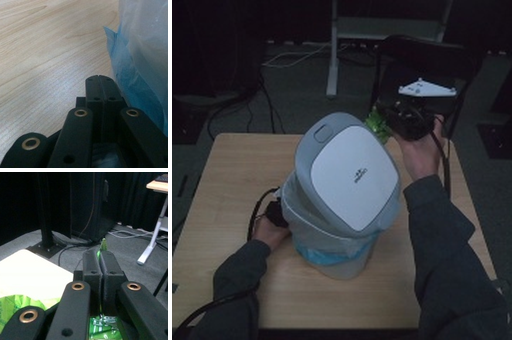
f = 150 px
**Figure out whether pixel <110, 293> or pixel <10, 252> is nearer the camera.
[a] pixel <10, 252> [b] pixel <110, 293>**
b

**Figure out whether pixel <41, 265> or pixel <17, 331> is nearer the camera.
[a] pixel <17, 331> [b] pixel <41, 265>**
a

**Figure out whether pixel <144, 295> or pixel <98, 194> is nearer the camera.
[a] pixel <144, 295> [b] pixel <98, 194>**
a

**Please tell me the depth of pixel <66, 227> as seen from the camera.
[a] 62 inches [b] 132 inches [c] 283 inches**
a

